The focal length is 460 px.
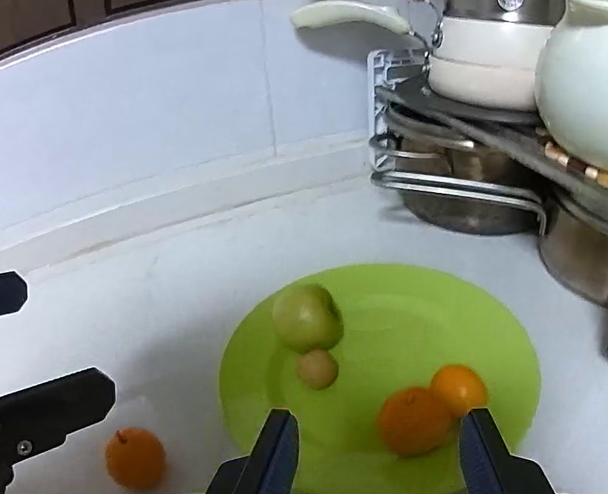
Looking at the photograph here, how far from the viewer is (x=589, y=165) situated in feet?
0.905

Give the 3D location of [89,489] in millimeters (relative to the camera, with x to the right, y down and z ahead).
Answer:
(-151, 154, 251)

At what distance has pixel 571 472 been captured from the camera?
21.7cm

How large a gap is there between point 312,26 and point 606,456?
0.484 metres

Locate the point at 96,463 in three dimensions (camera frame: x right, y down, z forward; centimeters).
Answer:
(-15.0, 14.3, 26.8)

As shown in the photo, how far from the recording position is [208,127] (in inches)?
20.46

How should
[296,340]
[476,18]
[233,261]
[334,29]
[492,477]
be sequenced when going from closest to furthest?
[492,477], [296,340], [476,18], [233,261], [334,29]

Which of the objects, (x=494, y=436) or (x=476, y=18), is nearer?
(x=494, y=436)

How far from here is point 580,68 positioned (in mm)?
242

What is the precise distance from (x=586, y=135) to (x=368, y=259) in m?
0.234

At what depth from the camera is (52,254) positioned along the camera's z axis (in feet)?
1.647

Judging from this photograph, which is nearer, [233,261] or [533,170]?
[533,170]

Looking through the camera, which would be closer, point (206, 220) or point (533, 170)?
point (533, 170)

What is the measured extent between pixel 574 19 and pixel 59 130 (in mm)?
504

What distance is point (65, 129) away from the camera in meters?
0.460

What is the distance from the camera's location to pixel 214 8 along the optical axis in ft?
1.486

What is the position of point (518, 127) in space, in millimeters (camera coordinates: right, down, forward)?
(182, -108, 358)

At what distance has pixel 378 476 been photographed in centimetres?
23.0

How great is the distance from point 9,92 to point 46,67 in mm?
52

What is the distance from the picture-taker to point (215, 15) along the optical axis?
457 millimetres

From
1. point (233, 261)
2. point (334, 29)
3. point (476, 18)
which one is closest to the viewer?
point (476, 18)

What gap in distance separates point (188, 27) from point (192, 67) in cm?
4.7

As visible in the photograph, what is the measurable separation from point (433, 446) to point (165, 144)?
0.433 metres
